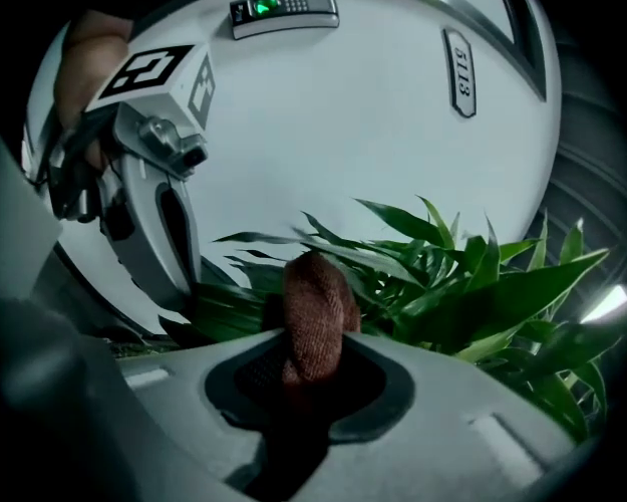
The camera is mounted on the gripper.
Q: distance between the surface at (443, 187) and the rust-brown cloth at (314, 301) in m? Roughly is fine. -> 0.51 metres.
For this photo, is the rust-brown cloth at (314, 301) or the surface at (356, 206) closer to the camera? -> The rust-brown cloth at (314, 301).
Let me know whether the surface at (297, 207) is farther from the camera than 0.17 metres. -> Yes.
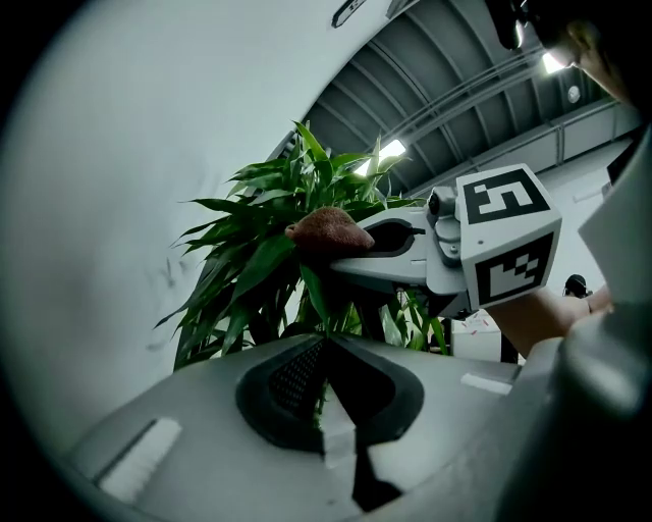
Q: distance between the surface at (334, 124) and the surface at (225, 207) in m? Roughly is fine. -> 2.09 metres.
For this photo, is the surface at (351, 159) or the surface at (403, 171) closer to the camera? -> The surface at (351, 159).
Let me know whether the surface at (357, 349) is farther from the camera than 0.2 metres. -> No.
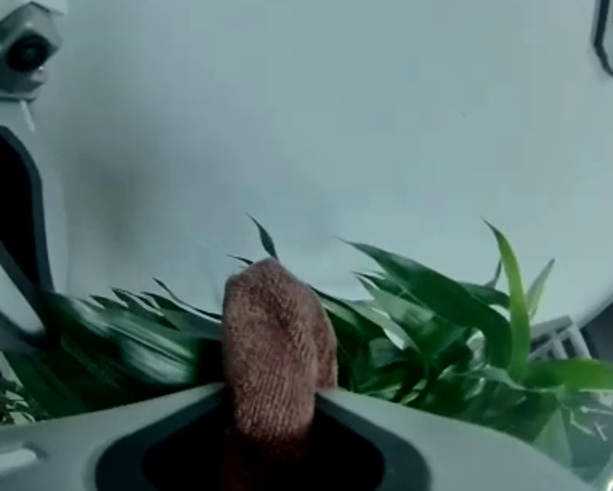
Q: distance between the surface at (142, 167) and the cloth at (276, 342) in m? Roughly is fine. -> 0.24 metres.
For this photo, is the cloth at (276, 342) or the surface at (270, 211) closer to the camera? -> The cloth at (276, 342).
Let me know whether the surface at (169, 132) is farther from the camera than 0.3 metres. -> No.
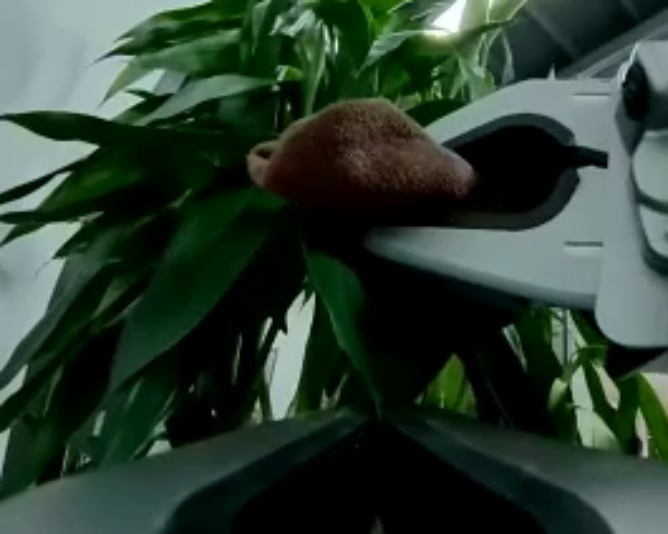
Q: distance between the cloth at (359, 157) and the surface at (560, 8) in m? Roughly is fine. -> 2.42 metres.
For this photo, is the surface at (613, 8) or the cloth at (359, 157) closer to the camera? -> The cloth at (359, 157).
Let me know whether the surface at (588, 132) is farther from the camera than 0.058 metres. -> Yes.
